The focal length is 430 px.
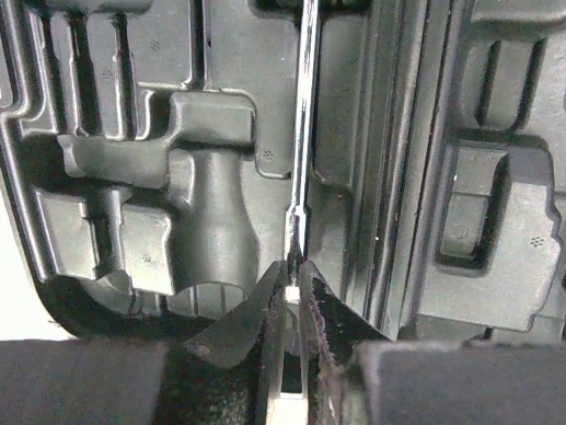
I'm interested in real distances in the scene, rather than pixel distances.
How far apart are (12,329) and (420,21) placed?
10.47 inches

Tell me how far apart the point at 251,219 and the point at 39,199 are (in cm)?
9.2

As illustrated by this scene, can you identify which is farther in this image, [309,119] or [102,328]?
[102,328]

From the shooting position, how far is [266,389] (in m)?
0.063

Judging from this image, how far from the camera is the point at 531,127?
5.23 inches

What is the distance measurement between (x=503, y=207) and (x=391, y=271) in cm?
4.0

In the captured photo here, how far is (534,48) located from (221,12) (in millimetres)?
95

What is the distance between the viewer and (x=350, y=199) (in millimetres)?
142

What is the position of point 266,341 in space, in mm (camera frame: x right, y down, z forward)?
(-3, 25, 83)

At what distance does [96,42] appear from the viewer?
0.146 meters

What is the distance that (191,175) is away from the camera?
16.5 centimetres

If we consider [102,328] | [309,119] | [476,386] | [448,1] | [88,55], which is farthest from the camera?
[102,328]

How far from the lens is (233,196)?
164mm

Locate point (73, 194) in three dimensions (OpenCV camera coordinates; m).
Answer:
(-0.086, -0.007, 0.178)

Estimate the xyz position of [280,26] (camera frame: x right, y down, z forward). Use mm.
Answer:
(-1, -55, 126)

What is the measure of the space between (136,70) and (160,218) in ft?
0.176

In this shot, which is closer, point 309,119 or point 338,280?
point 309,119

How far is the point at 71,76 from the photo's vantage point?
0.509 feet

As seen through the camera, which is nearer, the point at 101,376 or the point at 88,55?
the point at 101,376

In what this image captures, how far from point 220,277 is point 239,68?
0.087 metres

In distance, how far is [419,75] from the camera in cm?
11.9

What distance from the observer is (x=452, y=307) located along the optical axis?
5.58 inches

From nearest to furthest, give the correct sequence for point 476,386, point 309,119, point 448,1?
point 476,386
point 448,1
point 309,119
